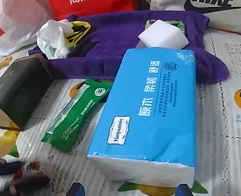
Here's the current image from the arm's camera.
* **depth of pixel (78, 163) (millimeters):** 201
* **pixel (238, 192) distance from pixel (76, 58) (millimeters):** 287
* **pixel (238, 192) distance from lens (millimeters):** 135
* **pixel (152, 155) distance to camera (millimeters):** 129
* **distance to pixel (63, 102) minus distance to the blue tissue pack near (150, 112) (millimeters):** 131
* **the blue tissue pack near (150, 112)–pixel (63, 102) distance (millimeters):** 174
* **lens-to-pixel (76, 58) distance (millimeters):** 292
